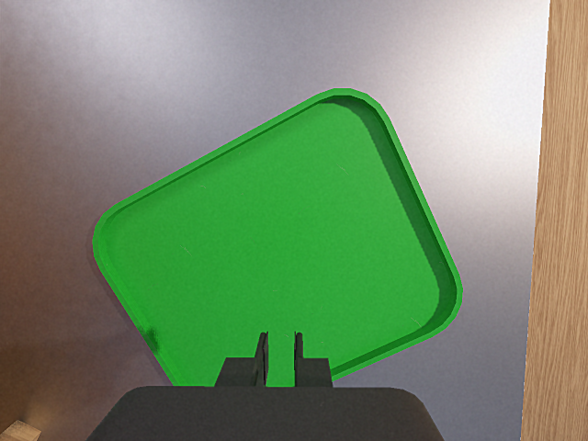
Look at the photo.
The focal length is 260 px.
The spot at [185, 189] from the tray @ [284, 248], distance?
around 11 cm
Check if the spot at [547, 324] is closer to camera than the tray @ [284, 248]. Answer yes or no.
no
Guess how far the spot at [409, 342] is from the lens.
around 26 cm
